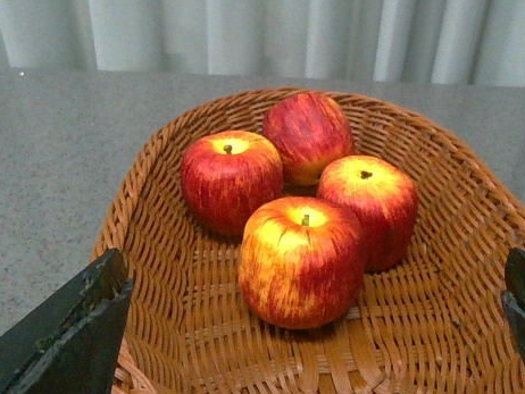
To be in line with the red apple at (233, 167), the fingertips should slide 0.030 metres to the left.
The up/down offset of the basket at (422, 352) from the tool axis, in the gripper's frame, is 0.143 metres down.
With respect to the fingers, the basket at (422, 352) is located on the right.
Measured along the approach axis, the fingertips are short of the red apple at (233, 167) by 0.174 metres.
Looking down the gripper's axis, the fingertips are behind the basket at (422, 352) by 0.081 metres.
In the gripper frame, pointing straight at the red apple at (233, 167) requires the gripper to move down.
